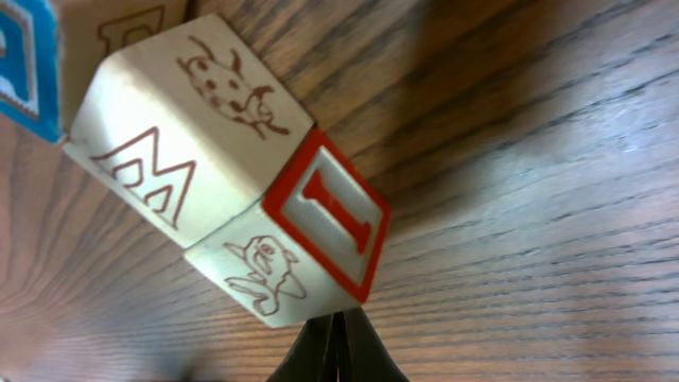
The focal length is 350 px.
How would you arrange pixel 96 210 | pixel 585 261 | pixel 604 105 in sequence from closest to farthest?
pixel 604 105
pixel 585 261
pixel 96 210

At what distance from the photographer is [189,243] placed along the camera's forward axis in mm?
72

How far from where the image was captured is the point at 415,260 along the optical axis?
0.321 ft

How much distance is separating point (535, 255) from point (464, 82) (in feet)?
0.160

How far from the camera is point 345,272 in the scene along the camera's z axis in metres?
0.071

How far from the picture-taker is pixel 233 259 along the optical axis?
0.233 feet

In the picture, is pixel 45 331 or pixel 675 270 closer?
pixel 675 270

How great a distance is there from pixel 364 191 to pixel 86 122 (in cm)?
5.7

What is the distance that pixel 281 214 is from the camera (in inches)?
2.56

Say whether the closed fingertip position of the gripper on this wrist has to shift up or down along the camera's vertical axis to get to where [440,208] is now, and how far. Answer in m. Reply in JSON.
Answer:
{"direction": "up", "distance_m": 0.030}

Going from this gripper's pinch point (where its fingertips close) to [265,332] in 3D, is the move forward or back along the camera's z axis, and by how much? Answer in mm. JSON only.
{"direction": "forward", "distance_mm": 58}

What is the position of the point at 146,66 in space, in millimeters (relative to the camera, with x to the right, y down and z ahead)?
(-31, -20, 55)

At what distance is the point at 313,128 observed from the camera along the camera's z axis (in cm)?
7.9

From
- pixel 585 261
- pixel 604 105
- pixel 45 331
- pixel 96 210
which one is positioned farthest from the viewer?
pixel 45 331

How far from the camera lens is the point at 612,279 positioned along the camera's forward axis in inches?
3.26

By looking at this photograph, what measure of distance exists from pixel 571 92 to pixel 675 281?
0.055 meters

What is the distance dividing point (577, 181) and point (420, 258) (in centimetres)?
4.3

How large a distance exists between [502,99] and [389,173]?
0.095ft

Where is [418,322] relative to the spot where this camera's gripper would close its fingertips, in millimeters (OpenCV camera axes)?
(28, 10, 20)

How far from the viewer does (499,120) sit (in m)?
0.068

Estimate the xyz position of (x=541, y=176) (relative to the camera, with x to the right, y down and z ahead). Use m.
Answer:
(0.043, -0.003, 0.072)

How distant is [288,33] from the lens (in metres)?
0.069

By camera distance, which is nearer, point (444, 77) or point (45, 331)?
point (444, 77)

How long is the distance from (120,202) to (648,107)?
0.487 ft

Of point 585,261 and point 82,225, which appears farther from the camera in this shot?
point 82,225

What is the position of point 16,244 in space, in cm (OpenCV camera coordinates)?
(-16.3, 2.8, 17.4)

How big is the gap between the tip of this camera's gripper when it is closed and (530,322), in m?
0.057
